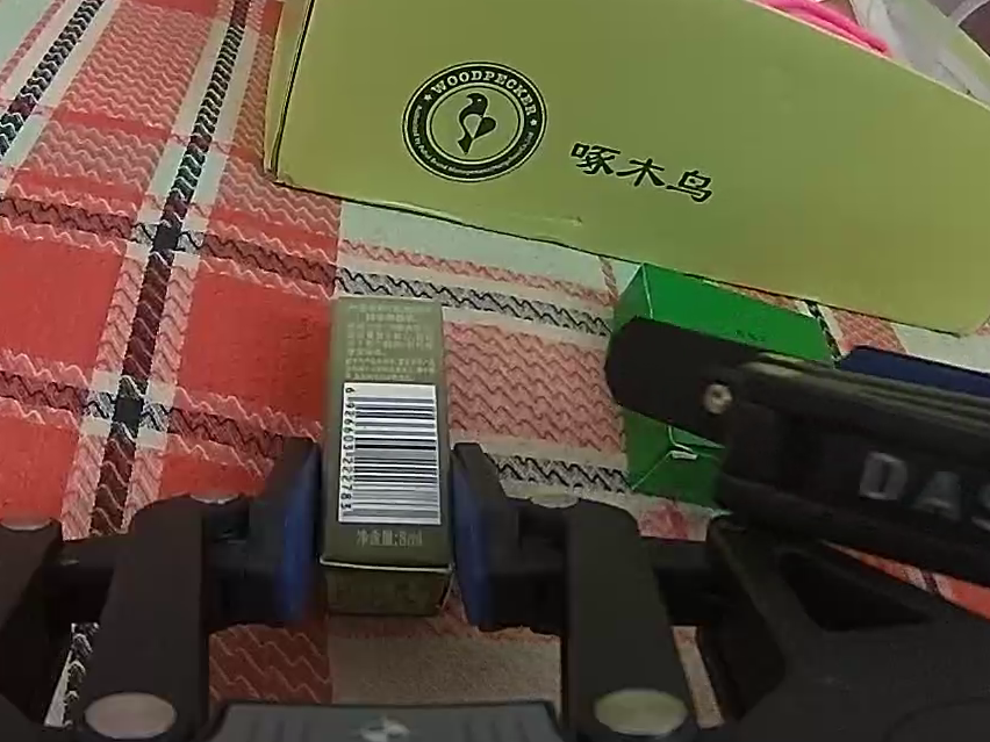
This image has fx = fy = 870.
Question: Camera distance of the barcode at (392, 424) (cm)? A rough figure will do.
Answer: Somewhere near 14 cm.

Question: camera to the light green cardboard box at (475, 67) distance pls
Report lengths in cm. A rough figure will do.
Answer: Approximately 20 cm.

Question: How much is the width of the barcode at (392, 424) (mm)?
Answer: 15 mm wide.

